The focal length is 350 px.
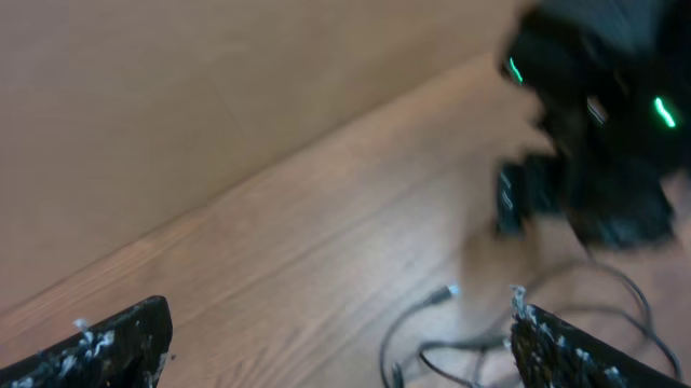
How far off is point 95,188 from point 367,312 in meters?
0.39

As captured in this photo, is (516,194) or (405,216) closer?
(516,194)

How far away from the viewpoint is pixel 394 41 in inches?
20.21

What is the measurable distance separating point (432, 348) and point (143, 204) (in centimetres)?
45.0

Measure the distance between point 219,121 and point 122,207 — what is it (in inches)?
7.65

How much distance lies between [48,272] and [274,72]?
0.46m

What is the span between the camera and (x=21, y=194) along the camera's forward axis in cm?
41.0

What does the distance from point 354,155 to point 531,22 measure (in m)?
0.36

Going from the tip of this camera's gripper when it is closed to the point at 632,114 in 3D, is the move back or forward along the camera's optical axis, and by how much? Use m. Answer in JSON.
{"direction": "forward", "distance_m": 0.105}

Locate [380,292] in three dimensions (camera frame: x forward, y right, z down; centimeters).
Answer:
(46.8, 4.5, 13.1)

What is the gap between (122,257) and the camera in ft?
1.82

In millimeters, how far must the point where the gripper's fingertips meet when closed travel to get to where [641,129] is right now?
213

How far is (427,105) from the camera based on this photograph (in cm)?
58.7

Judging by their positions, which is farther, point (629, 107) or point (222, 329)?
point (222, 329)

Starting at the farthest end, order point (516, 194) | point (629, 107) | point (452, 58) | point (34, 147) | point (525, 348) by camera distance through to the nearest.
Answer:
point (452, 58) > point (34, 147) > point (516, 194) > point (629, 107) > point (525, 348)

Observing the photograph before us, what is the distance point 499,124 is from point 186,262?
1.739 ft

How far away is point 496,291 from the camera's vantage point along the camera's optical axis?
446mm

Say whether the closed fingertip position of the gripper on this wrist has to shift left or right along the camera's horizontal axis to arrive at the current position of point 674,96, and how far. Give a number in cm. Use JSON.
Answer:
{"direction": "right", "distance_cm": 17.0}

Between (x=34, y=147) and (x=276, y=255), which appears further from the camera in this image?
(x=276, y=255)

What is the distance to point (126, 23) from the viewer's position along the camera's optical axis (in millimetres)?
329

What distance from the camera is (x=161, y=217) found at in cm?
55.6

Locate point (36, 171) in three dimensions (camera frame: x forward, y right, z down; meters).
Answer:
(0.398, -0.356, -0.026)

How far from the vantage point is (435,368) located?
0.42m

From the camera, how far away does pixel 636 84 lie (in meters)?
0.19

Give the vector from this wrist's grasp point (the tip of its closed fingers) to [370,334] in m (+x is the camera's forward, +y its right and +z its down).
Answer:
(0.352, 0.032, 0.145)

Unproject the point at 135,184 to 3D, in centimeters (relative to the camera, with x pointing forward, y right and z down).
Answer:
(48.2, -29.2, -1.4)

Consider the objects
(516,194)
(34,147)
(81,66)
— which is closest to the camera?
(516,194)
